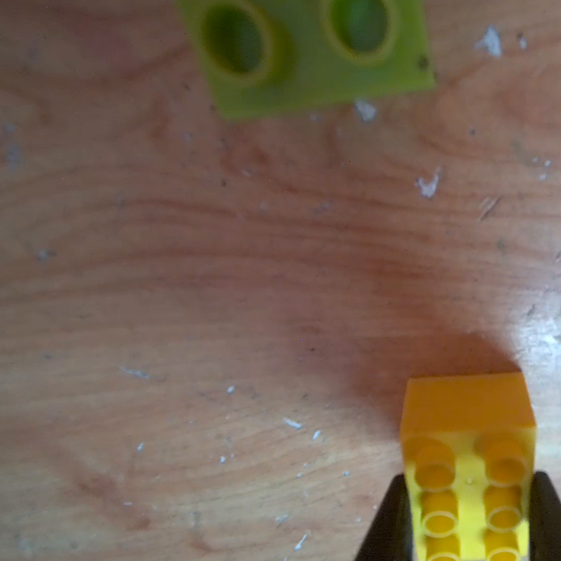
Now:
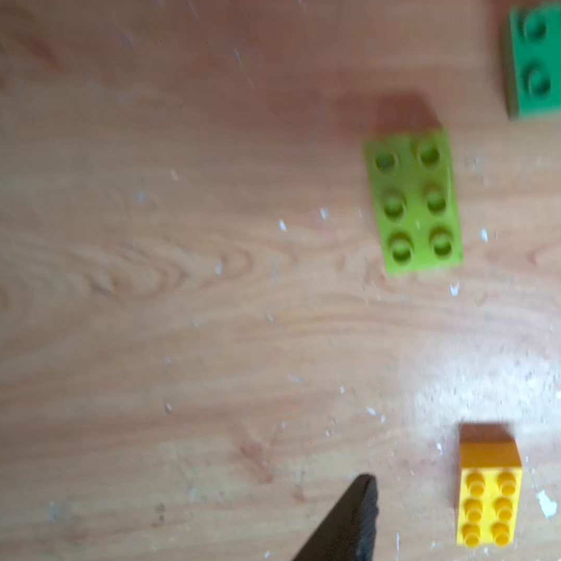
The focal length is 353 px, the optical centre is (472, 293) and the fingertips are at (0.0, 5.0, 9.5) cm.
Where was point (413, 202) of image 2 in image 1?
out of view
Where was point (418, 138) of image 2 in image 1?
out of view
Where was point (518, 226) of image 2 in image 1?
out of view
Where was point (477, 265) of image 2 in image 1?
[478, 124]
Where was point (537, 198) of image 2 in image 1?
out of view
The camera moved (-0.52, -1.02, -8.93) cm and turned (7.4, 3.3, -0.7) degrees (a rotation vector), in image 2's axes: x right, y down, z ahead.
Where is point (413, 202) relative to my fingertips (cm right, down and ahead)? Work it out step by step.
In image 1: out of view, so can't triangulate
Depth by eye ≈ 13.5 cm
Right of the camera ≈ -2.3 cm
Down from the camera ≈ -3.3 cm
From the fingertips = (right, down, depth) - fingertips = (-2.3, -3.3, 13.5) - (0.0, 5.0, 9.5) = (-2.3, -8.3, 4.0) cm
Between the fingers? no
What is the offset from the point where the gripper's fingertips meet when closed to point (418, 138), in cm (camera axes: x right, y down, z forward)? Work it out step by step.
In image 1: out of view, so can't triangulate
Depth by eye ≈ 12.9 cm
Right of the camera ≈ -2.0 cm
Down from the camera ≈ -5.3 cm
From the fingertips = (right, down, depth) - fingertips = (-2.0, -5.3, 12.9) - (0.0, 5.0, 9.5) = (-2.0, -10.3, 3.4) cm
Between the fingers? no
